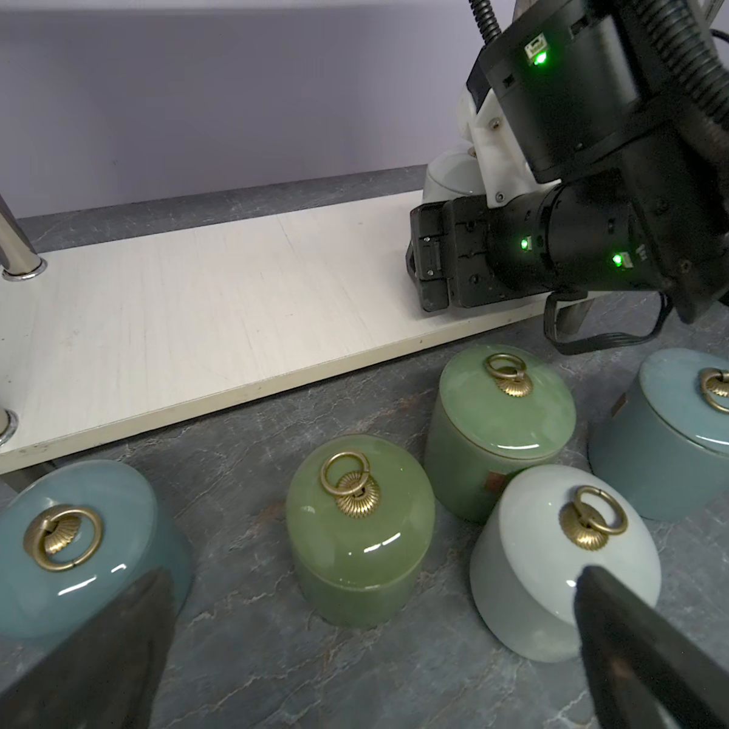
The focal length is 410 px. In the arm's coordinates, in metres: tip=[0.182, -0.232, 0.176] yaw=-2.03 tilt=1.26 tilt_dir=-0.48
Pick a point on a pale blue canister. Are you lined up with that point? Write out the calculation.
Pale blue canister: at (697, 426)
Spot straight below the gripper: (343, 705)
Error right in the picture ~ 0.195 m
Error up in the picture ~ 0.106 m
Picture right, in the arm's axes = (cos(yaw), sin(yaw)) = (cos(-2.03), sin(-2.03)) = (-0.443, -0.896)
Picture up, in the arm's axes = (-sin(yaw), cos(yaw)) = (0.896, -0.443)
Move = error right * picture right + error up * picture up = 0.195 * (-0.443, -0.896) + 0.106 * (0.896, -0.443) = (0.009, -0.222) m
Target = tip + move = (0.182, -0.232) + (0.009, -0.222) = (0.191, -0.454) m
Length of the move = sqrt(0.009**2 + (-0.222)**2) = 0.222 m
Lined up (within 0.02 m)? 0.222 >= 0.02, so no
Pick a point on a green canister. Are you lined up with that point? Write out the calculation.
Green canister: at (361, 509)
Spot straight below the gripper: (343, 705)
Error right in the picture ~ 0.004 m
Error up in the picture ~ 0.057 m
Picture right, in the arm's axes = (cos(yaw), sin(yaw)) = (cos(-2.03), sin(-2.03)) = (-0.443, -0.896)
Picture up, in the arm's axes = (-sin(yaw), cos(yaw)) = (0.896, -0.443)
Move = error right * picture right + error up * picture up = 0.004 * (-0.443, -0.896) + 0.057 * (0.896, -0.443) = (0.049, -0.029) m
Target = tip + move = (0.182, -0.232) + (0.049, -0.029) = (0.231, -0.261) m
Length of the move = sqrt(0.049**2 + (-0.029)**2) = 0.057 m
Lined up (within 0.02 m)? 0.057 >= 0.02, so no
